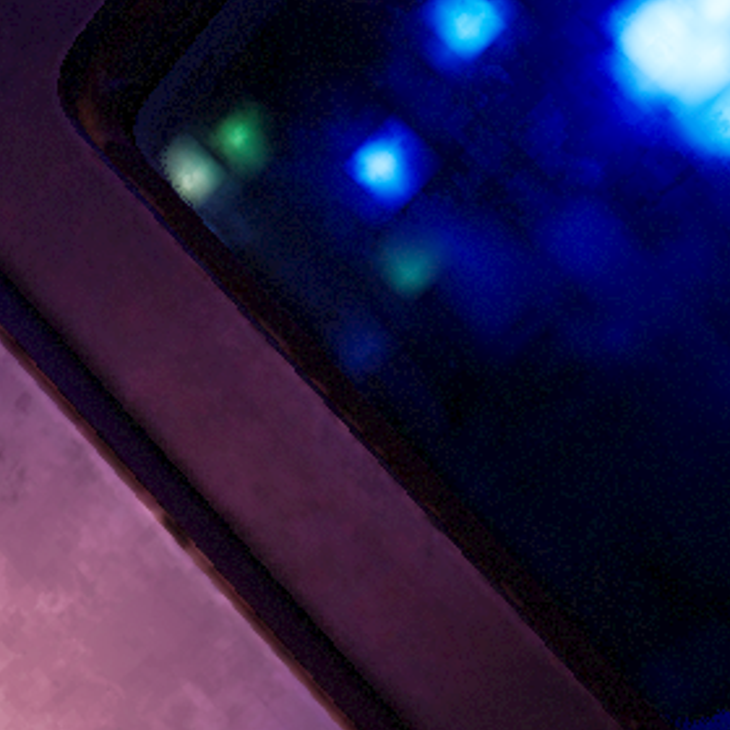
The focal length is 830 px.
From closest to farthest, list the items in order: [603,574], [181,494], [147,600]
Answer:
1. [147,600]
2. [181,494]
3. [603,574]

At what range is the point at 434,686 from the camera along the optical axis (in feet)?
2.91

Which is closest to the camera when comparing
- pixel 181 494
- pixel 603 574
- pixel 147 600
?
pixel 147 600

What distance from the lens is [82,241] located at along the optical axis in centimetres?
94

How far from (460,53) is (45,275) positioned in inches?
21.5

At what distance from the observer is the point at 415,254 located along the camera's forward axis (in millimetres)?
1074

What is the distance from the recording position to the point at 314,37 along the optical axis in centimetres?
109

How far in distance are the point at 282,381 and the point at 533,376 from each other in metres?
0.32

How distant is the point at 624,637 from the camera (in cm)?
103

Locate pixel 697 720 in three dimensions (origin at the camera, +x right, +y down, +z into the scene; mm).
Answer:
(397, 437, 1021)

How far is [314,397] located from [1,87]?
50 centimetres

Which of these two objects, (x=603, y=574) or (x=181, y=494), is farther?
(x=603, y=574)

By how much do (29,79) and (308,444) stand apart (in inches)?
20.3

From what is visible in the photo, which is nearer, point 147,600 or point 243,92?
point 147,600

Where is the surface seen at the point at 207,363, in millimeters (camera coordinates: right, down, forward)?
(-179, 3, 924)

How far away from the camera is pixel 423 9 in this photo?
1077 millimetres

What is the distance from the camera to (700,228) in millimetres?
1033

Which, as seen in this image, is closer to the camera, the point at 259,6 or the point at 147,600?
the point at 147,600

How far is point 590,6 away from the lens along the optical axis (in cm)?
105

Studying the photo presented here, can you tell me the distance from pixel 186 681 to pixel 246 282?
18.6 inches

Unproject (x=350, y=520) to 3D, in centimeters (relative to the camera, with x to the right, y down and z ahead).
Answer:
(-2, 17, 90)

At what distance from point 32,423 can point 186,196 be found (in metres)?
0.41

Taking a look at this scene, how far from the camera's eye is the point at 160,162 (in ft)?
3.67
